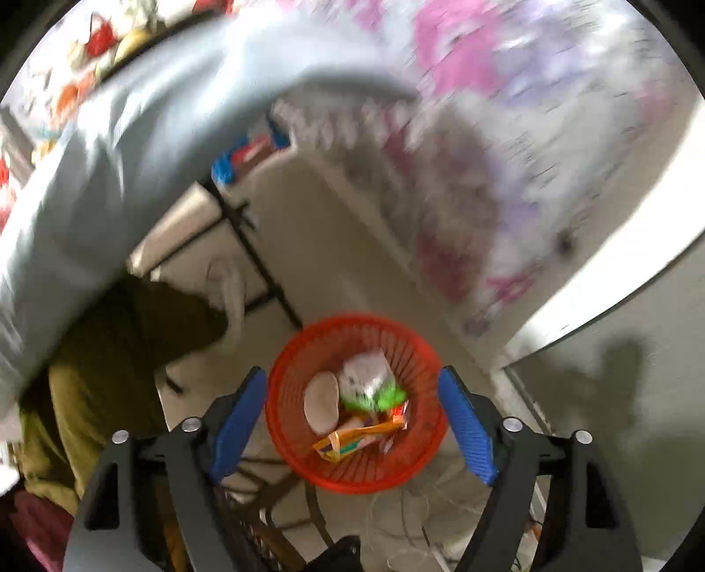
Which of the point at (544,342) or the point at (310,87) is the shorter distance from the camera?
point at (310,87)

How far off is the red trash basket located at (422,352) from the point at (465,411)? (Unit: inches)
8.7

Check if the point at (187,213) is closer to camera than the red trash basket located at (422,352). (Y/N)
N

